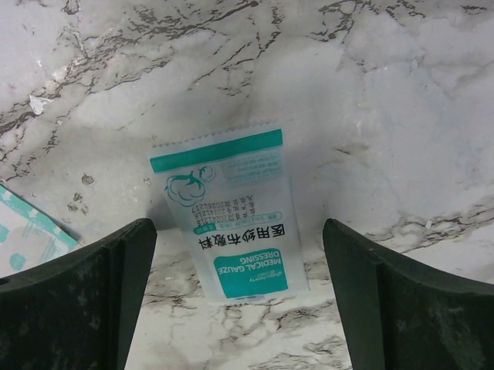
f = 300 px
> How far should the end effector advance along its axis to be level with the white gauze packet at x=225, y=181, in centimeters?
1.3
